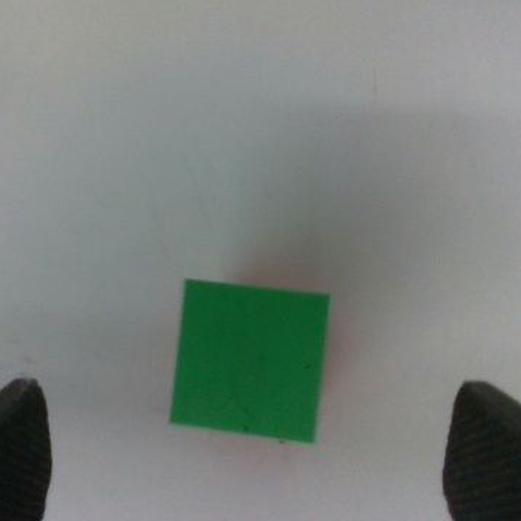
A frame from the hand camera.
| measured depth of the green cube (m) | 0.221 |
| the green cube_width (m) | 0.048 |
